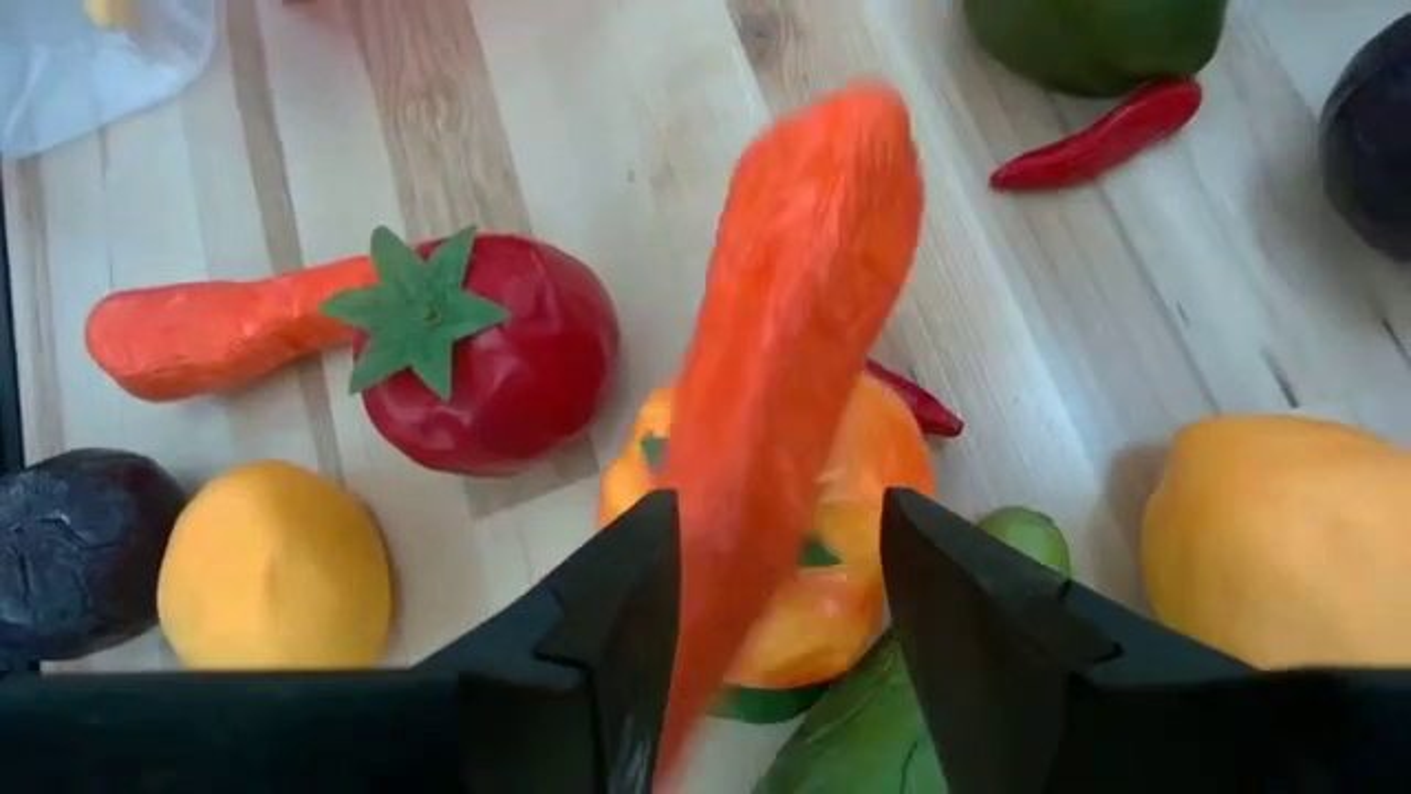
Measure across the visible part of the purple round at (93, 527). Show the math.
True size ≈ 6.3 cm
Edge pixels: (93, 448), (93, 651)
Size in pixels = 651 − 448 = 203 px
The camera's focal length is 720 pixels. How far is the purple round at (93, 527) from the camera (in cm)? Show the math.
Distance from the camera = focal length × true size ÷ size in pixels = 720 × 6.3 ÷ 203 = 22.3 cm
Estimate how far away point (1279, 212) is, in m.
0.185
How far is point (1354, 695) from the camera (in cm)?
3.6
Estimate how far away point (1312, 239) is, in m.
0.182
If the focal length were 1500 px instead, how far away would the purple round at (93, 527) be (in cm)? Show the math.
Distance from the camera = focal length × true size ÷ size in pixels = 1500 × 6.3 ÷ 203 = 46.6 cm
